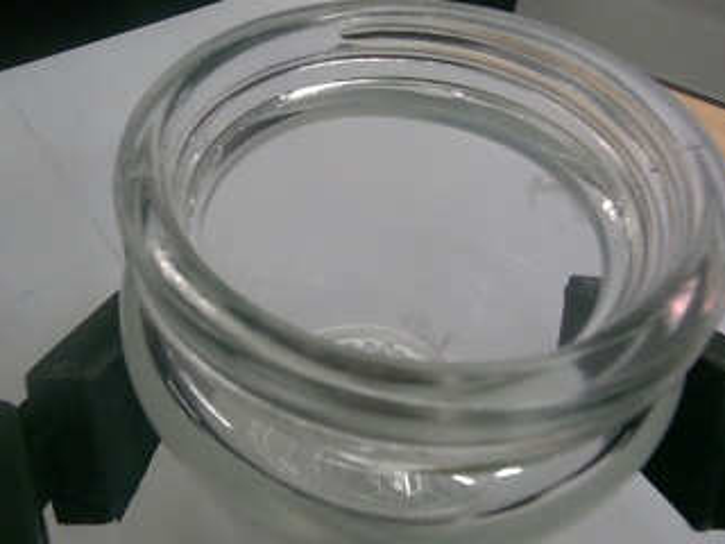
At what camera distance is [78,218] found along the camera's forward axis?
0.258 metres

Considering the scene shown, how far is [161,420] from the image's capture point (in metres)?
0.069

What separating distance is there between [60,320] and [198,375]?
0.593ft

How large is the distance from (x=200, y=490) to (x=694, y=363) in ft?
0.509

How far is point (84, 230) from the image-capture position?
0.253 meters

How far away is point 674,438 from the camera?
0.263ft

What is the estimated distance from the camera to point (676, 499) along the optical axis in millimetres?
80

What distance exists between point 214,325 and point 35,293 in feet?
0.668

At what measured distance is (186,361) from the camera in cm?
7.3

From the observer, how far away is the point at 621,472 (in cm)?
7.3

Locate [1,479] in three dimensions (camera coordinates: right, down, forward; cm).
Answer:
(-3.9, 2.2, 5.1)

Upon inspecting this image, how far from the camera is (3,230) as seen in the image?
0.252 metres

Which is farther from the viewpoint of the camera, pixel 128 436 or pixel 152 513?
pixel 152 513

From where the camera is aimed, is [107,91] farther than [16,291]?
Yes

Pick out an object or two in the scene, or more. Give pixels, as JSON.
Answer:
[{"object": "jar", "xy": [420, 295]}]

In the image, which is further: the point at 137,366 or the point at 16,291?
the point at 16,291

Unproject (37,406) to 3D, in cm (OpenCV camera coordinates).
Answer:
(-4.3, 1.8, 6.2)

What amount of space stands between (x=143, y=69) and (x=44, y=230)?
0.174 m
